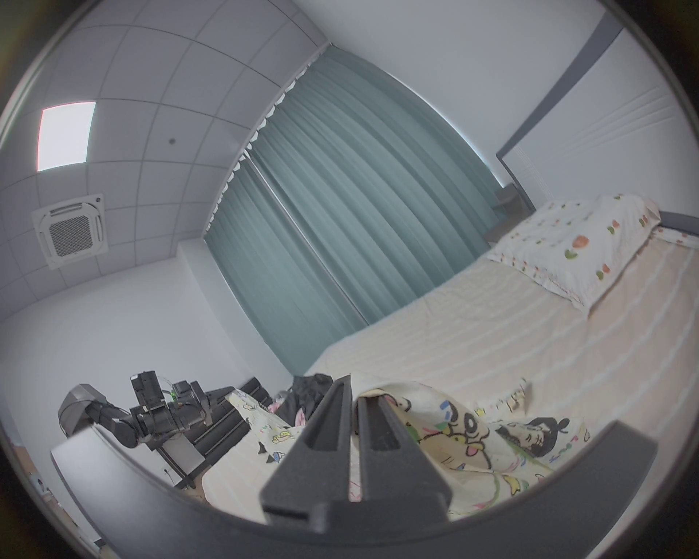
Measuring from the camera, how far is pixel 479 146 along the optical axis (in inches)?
39.00

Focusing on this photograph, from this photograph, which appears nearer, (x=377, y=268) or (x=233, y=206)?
(x=377, y=268)

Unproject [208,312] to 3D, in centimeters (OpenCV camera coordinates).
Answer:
(-204.1, 46.7, 233.2)

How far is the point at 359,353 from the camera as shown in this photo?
3.569 ft

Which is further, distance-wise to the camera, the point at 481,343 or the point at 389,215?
the point at 389,215

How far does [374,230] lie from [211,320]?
257.6 cm

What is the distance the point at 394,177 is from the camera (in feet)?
4.603

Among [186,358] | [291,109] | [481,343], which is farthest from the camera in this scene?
[186,358]

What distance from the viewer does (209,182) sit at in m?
1.952

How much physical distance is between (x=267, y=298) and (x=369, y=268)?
4.810 ft

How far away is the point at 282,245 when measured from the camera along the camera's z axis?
2.019 meters

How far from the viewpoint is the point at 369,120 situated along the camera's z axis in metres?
1.322

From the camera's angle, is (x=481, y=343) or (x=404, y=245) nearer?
(x=481, y=343)

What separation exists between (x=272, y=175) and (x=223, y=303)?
1913 millimetres

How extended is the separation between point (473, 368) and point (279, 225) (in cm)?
207.7

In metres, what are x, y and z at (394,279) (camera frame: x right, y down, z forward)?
(0.401, -0.006, 1.629)

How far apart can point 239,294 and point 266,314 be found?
596mm

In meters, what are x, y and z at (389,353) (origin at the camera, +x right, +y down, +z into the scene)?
(0.188, 0.339, 0.820)

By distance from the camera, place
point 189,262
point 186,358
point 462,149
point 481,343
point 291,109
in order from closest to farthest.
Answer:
point 481,343 < point 462,149 < point 291,109 < point 186,358 < point 189,262

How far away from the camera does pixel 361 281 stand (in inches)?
69.32

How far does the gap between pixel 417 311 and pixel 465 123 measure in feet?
4.307

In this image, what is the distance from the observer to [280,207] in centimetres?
189.8

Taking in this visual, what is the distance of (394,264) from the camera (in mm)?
1597
